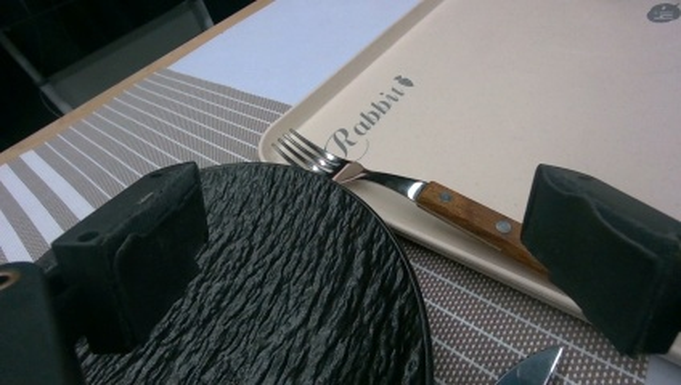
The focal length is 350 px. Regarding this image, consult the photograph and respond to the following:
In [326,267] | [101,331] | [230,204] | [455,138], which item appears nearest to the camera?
[101,331]

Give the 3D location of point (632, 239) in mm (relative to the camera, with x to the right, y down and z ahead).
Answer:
(53, 9, 63)

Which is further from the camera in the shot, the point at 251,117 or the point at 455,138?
the point at 251,117

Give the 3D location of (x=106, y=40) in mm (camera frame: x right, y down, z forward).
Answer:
(-1044, -678, 1541)

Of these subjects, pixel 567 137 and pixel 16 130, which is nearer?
pixel 567 137

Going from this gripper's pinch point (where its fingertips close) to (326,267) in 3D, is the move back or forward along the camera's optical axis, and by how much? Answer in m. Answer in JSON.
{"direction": "forward", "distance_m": 0.043}

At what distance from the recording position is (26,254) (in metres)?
0.225

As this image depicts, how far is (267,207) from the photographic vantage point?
0.589ft

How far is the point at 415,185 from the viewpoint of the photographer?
16.7cm

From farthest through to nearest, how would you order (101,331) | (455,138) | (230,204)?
(455,138)
(230,204)
(101,331)

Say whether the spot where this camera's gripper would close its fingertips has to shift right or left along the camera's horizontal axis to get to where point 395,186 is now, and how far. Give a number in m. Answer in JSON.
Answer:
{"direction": "right", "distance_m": 0.023}

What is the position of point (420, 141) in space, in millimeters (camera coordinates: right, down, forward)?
(48, -31, 213)

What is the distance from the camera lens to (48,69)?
1.393 metres

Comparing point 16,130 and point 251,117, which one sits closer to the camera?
point 251,117

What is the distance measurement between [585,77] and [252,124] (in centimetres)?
23.3

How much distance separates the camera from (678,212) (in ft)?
0.489

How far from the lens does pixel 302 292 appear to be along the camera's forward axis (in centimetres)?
14.7

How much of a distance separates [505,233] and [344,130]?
5.07 inches

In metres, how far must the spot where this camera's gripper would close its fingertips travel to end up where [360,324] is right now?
0.058

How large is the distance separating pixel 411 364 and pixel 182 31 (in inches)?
75.29

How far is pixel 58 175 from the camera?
0.286 metres

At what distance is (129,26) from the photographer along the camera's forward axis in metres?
1.574

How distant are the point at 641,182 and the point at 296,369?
0.176m

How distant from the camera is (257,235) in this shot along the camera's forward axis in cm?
17.2

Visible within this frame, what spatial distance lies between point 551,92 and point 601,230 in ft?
0.606

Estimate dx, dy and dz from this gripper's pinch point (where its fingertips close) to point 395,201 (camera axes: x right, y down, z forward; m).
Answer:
(0.025, 0.009, 0.078)

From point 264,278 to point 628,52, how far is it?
0.272m
